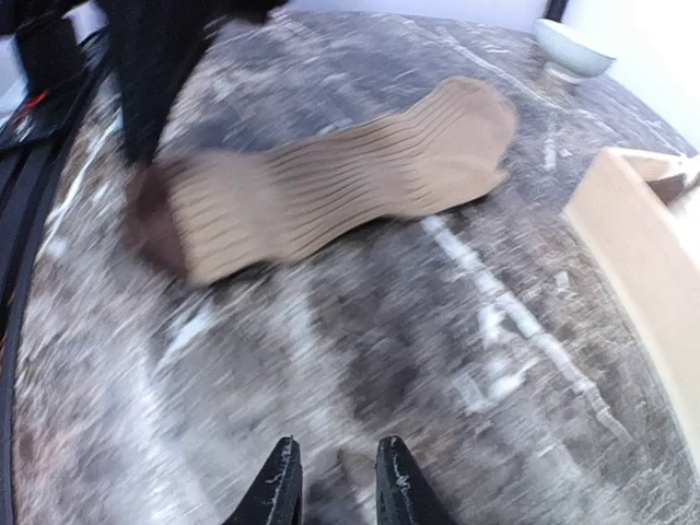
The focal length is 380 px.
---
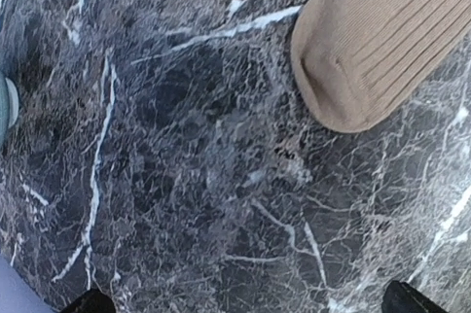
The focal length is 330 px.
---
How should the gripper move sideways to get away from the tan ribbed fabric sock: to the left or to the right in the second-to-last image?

right

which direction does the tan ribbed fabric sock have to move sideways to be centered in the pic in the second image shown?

left

